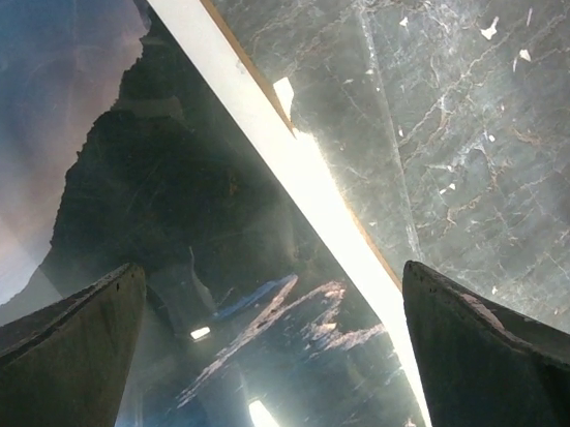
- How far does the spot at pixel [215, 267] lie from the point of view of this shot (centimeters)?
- 19.8 cm
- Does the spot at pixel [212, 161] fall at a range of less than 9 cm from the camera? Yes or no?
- no
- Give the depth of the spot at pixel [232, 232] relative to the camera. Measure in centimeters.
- 19.6 cm
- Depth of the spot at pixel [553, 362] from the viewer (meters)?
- 0.070 m
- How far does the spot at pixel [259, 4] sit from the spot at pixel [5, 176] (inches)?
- 4.6 in
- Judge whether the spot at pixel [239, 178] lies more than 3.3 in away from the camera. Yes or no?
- yes
